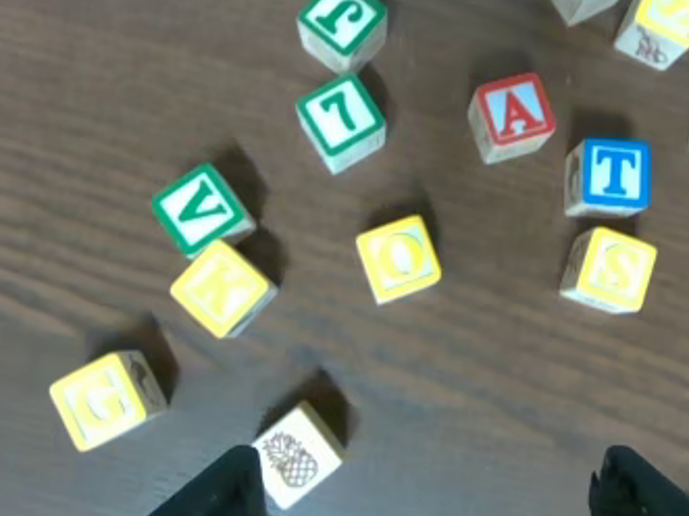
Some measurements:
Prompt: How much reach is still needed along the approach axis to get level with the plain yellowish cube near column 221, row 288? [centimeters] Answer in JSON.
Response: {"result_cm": 17.3}

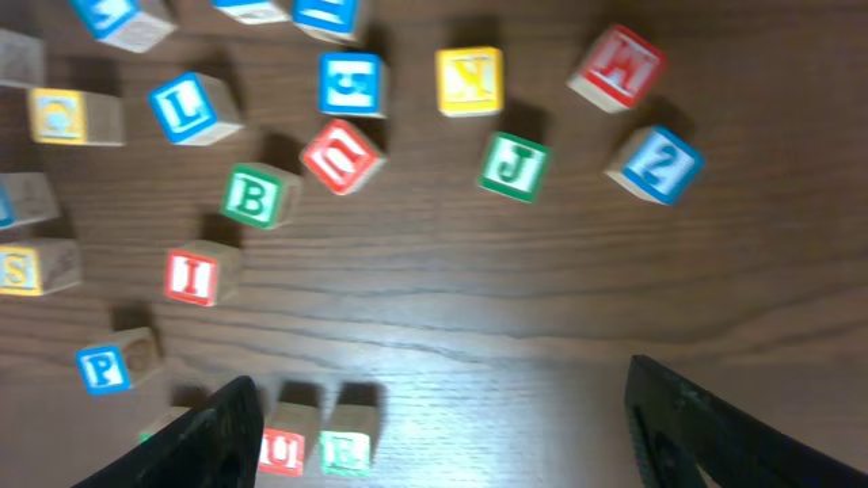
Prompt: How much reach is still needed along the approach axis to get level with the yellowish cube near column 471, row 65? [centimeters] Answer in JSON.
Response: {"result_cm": 16.6}

